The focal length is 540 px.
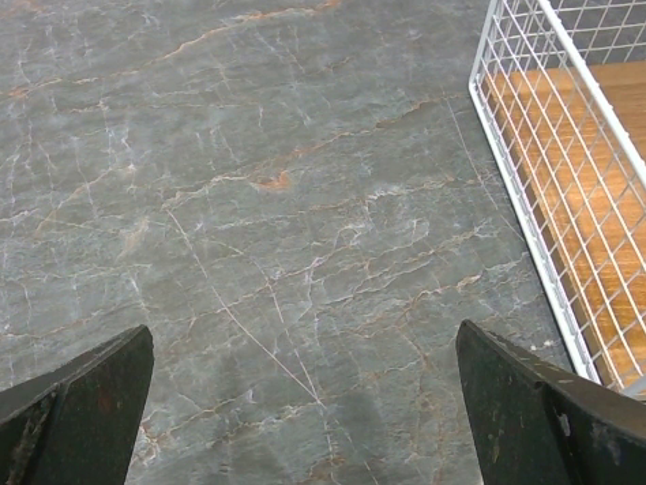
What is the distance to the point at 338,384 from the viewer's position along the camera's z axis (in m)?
0.22

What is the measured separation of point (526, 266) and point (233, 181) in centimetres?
15.2

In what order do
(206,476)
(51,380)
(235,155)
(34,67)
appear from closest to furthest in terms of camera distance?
(51,380) → (206,476) → (235,155) → (34,67)

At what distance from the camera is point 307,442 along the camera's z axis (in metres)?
0.21

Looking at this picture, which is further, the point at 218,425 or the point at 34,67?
the point at 34,67

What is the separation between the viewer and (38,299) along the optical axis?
0.25 metres

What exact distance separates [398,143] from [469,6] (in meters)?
0.14

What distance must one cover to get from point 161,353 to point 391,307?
0.10 meters

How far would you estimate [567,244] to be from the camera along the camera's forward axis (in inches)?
9.62

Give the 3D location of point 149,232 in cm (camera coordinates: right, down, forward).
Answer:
(-8.7, -0.5, 26.6)

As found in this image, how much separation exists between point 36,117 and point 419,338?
25.6 cm

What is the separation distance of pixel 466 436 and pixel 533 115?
176 mm

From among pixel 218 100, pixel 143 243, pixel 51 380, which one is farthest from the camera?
pixel 218 100

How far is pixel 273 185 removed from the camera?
11.07 inches

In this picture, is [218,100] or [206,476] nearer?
[206,476]

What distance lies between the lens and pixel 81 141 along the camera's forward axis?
0.30 metres

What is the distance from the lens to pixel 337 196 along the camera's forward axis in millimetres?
276

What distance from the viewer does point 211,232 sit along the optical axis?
0.870 feet

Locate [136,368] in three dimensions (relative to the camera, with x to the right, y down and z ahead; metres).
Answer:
(-0.047, 0.032, 0.133)

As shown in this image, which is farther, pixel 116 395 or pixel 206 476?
pixel 206 476

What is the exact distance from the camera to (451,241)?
25.9 cm

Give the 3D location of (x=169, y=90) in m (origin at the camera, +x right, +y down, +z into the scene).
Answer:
(-0.093, -0.092, 0.325)

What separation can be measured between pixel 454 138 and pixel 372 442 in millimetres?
172
